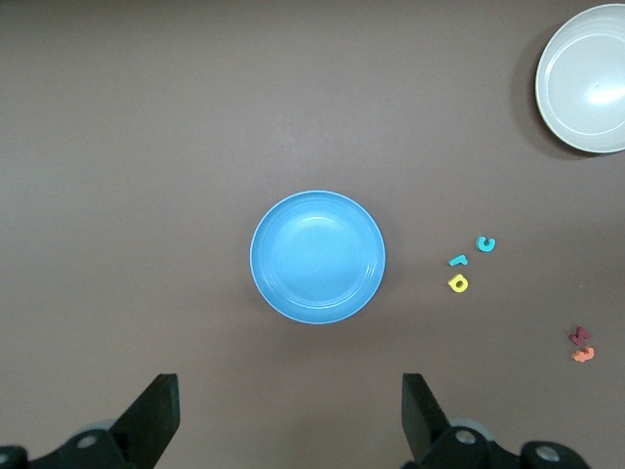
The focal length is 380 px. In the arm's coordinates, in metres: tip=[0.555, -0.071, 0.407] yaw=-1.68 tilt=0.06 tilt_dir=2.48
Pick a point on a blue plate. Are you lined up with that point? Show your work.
Blue plate: pixel (317, 258)
Going straight down, the gripper lands at: (317, 242)
Gap right in the image ≈ 0.001 m
Gap up in the image ≈ -0.024 m
Image right, in the arm's axes = (cos(yaw), sin(yaw)) = (cos(-1.68), sin(-1.68)) = (-0.109, -0.994)
Image up, in the arm's axes = (-sin(yaw), cos(yaw)) = (0.994, -0.109)
Move = gap right * image right + gap up * image up = 0.001 * (-0.109, -0.994) + (-0.024) * (0.994, -0.109) = (-0.024, 0.002) m
Target = tip + move = (0.555, -0.071) + (-0.024, 0.002) = (0.531, -0.069) m
Length of the move = sqrt((-0.024)^2 + 0.002^2) = 0.024 m
Lined up (within 0.02 m)? 0.024 >= 0.02, so no
